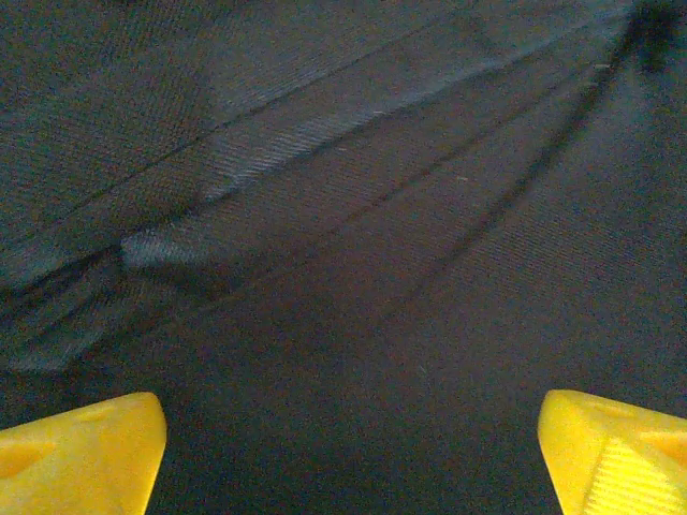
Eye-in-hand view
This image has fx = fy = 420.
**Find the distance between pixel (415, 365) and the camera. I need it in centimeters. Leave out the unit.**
13.7

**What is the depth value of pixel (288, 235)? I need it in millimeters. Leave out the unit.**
122

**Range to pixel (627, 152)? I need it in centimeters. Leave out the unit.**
16.0

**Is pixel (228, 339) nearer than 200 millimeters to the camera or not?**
Yes

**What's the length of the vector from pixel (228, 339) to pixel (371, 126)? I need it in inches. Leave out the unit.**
2.9

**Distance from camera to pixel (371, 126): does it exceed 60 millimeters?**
Yes

